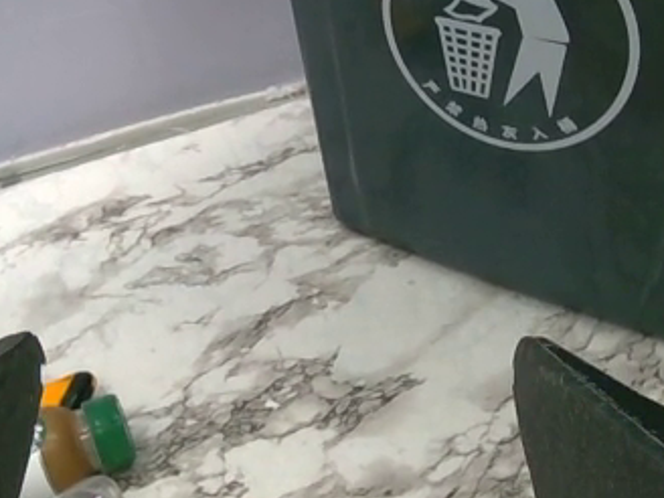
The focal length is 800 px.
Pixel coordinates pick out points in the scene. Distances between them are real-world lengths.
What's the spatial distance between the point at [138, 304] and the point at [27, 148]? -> about 241 millimetres
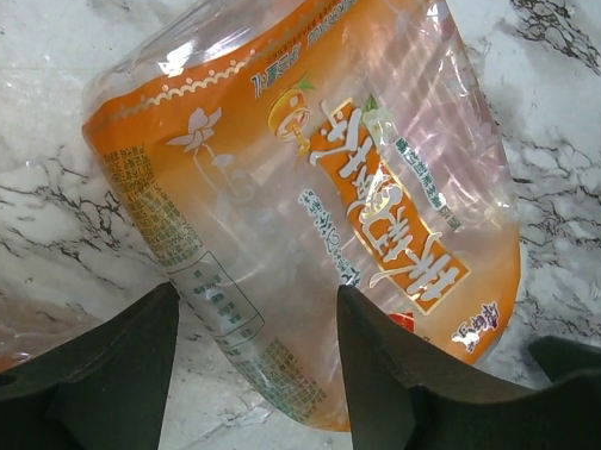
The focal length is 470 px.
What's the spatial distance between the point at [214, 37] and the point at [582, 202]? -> about 220 millimetres
